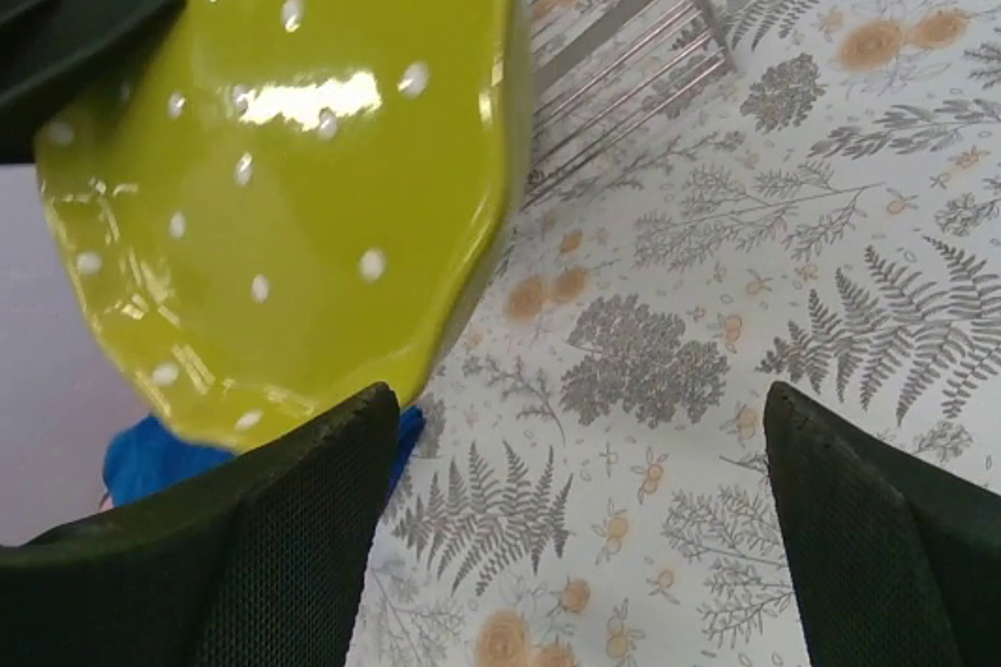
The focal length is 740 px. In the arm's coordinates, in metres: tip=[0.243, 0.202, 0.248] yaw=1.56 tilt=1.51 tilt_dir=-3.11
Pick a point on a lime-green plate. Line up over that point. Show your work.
Lime-green plate: pixel (280, 194)
Going straight down, the gripper lands at: (923, 617)
Gap right in the picture ~ -0.076 m
Gap up in the picture ~ 0.072 m
Picture right, in the arm's axes = (cos(yaw), sin(yaw)) = (cos(1.56), sin(1.56)) = (0.011, 1.000)
Picture up, in the arm's axes = (-sin(yaw), cos(yaw)) = (-1.000, 0.011)
Move = gap right * picture right + gap up * picture up = -0.076 * (0.011, 1.000) + 0.072 * (-1.000, 0.011) = (-0.073, -0.075) m
New position = tip + move = (0.243, 0.202) + (-0.073, -0.075) = (0.170, 0.127) m
Distance to move = sqrt((-0.073)**2 + (-0.075)**2) = 0.105 m
Lined up before the move (within 0.02 m)? 0.105 >= 0.02, so no
